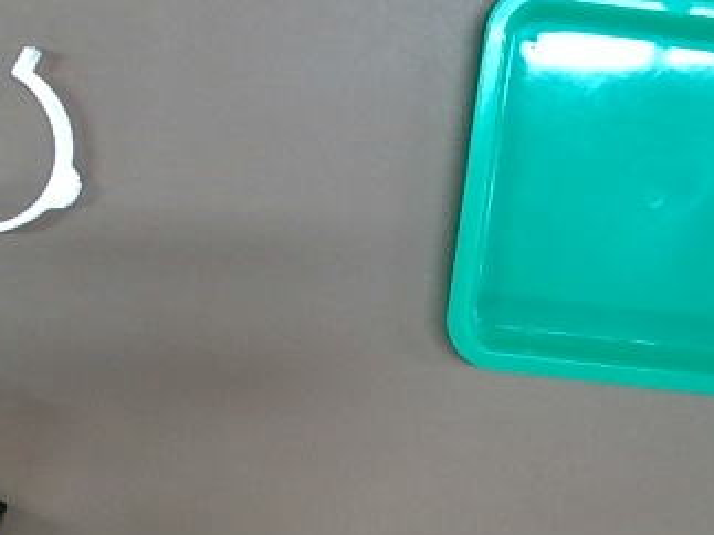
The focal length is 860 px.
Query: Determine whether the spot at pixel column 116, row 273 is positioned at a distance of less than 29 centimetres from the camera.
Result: No
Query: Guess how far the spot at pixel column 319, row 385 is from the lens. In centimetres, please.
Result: Approx. 63.0 centimetres
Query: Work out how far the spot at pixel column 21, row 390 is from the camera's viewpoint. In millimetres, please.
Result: Approx. 631 millimetres
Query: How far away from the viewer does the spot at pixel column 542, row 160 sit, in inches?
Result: Approx. 23.6 inches
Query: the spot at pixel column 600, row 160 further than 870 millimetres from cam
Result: No
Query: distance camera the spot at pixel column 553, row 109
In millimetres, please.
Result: Approx. 594 millimetres
